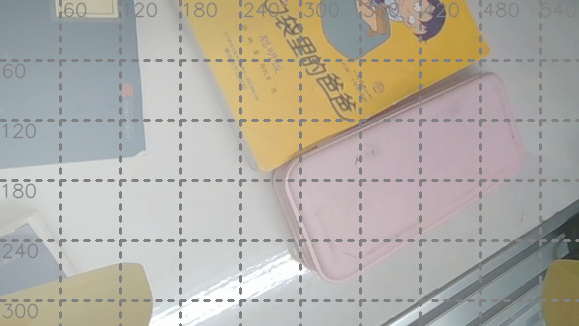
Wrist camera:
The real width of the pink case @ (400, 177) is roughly 9.1 centimetres.
